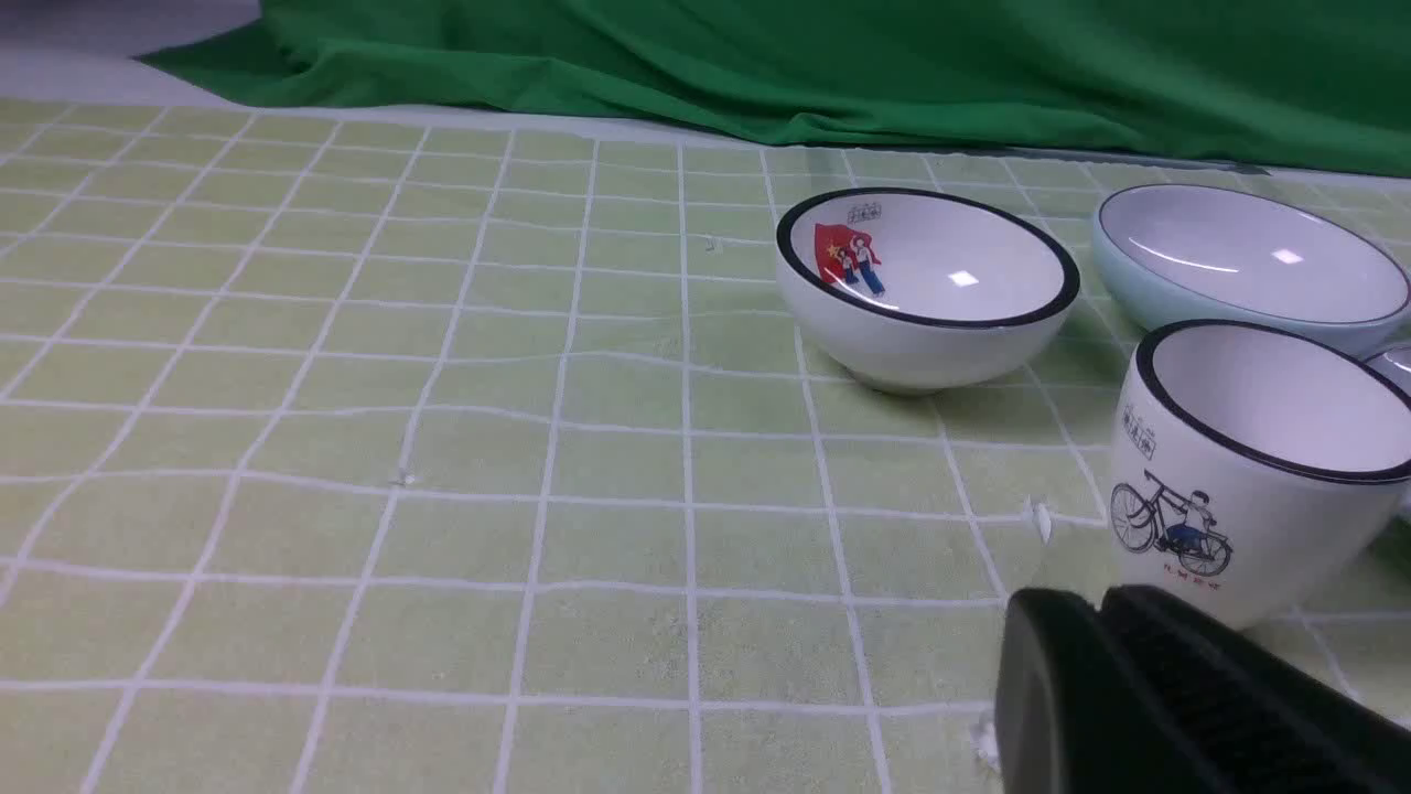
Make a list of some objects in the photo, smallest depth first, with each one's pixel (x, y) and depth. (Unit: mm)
white cup: [1251, 463], 245 mm
white bowl: [907, 290], 419 mm
white bowl: [1166, 253], 449 mm
green cloth: [1320, 84], 600 mm

